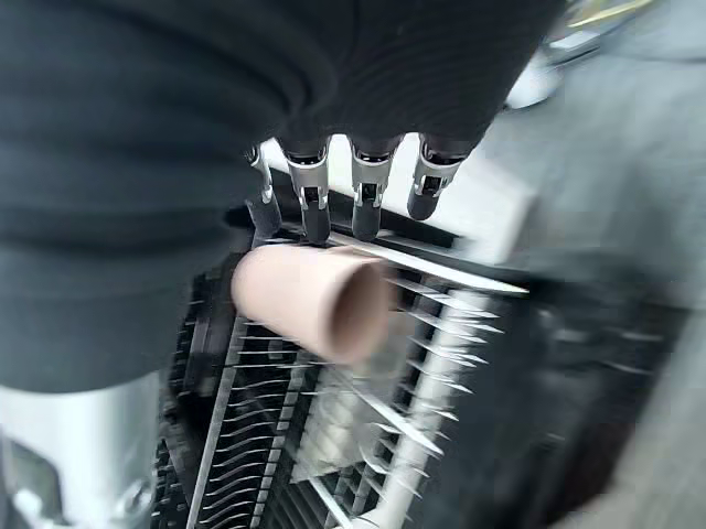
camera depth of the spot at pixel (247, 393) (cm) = 35.9
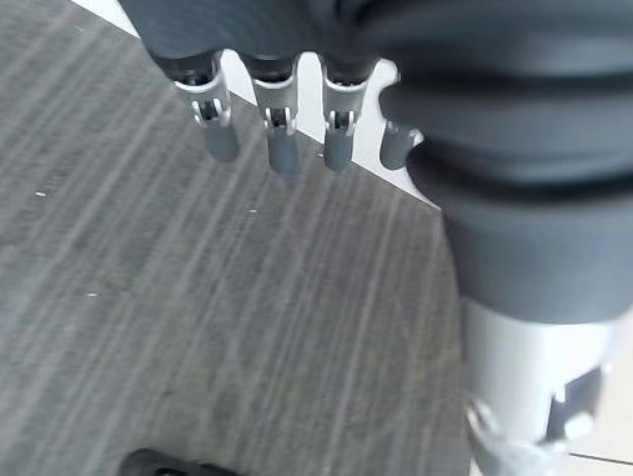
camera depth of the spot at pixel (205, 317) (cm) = 57.1
